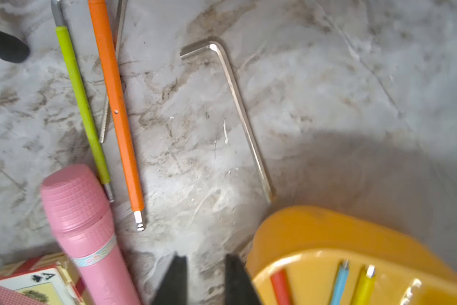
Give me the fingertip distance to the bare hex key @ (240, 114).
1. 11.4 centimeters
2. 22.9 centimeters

1

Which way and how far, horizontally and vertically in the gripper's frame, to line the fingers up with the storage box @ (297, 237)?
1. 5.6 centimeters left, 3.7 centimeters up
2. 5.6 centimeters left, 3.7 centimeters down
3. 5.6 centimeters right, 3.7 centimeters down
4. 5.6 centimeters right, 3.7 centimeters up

3

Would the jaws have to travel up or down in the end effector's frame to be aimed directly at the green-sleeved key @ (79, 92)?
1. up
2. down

1

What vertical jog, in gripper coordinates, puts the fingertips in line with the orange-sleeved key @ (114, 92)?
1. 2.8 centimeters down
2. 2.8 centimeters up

2

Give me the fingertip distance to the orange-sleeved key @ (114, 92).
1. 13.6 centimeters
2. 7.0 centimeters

1

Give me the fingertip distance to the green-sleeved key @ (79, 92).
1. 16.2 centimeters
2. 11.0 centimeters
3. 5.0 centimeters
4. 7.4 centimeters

1

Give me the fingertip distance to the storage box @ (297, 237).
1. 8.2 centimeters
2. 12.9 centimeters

1

